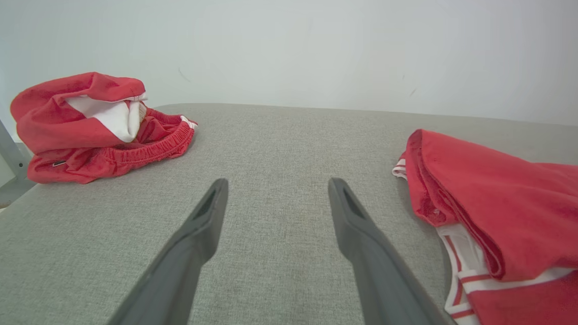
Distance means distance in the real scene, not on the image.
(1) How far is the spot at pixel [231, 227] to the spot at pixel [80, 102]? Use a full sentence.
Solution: As the crow flies, the spot at pixel [231, 227] to the spot at pixel [80, 102] is 211 millimetres.
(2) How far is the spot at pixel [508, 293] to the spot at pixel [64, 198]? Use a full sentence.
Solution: As the crow flies, the spot at pixel [508, 293] to the spot at pixel [64, 198] is 415 millimetres.
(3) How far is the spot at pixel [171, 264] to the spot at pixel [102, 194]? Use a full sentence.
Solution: As the crow flies, the spot at pixel [171, 264] to the spot at pixel [102, 194] is 254 millimetres.
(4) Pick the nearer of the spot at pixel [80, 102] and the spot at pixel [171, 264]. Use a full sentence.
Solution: Of the spot at pixel [171, 264] and the spot at pixel [80, 102], the one nearer the lens is the spot at pixel [171, 264].
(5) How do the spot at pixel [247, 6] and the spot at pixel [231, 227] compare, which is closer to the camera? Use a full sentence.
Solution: Between the spot at pixel [247, 6] and the spot at pixel [231, 227], the lens is nearest to the spot at pixel [231, 227].
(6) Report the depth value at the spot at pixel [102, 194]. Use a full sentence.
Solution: The spot at pixel [102, 194] sits 251 millimetres from the camera.
